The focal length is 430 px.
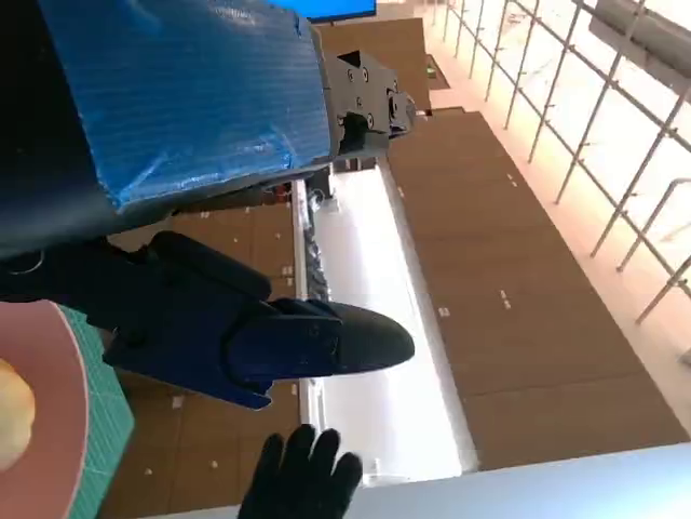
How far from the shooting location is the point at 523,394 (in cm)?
134.2

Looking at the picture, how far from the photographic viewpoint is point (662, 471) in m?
0.736

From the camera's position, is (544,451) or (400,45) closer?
(544,451)

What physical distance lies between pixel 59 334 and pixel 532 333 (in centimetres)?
144.2

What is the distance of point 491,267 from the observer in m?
1.642

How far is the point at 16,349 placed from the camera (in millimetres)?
323

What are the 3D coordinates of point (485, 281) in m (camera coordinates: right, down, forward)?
(0.538, 0.073, 1.611)

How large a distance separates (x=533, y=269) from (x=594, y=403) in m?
0.520

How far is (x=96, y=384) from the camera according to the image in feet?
1.663

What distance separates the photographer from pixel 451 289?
161.4 centimetres

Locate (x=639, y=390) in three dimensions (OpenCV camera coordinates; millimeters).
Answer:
(918, 399, 1301)

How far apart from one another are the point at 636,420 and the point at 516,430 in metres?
0.352

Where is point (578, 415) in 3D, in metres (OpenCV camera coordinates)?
(0.714, 0.467, 1.279)

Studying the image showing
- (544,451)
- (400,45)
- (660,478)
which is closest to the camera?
(660,478)

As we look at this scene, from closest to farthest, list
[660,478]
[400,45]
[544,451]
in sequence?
1. [660,478]
2. [544,451]
3. [400,45]

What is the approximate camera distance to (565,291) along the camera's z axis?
1539mm

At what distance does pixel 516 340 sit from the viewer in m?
1.454

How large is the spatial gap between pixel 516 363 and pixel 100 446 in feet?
4.123

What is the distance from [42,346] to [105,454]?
251 millimetres

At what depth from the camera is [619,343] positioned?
4.589 ft

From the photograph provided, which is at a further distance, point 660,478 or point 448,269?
point 448,269

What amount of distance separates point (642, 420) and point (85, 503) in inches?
56.30

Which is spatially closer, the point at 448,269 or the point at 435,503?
the point at 435,503
